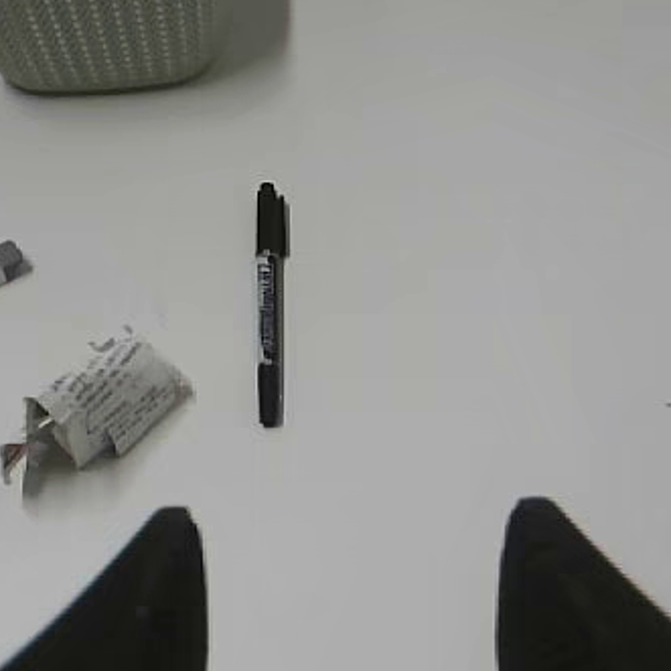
Q: Is the basket at (80, 3) rightward of where the gripper currently is? (yes/no)
A: No
Q: How far should the end effector advance along its axis to be level with the basket at (80, 3) in centimeters? Spell it out.
A: Forty-two centimetres
Q: How far must the fingertips go to be at the waste paper at (100, 404) in centimeters? Spell it out.
A: Twenty-seven centimetres
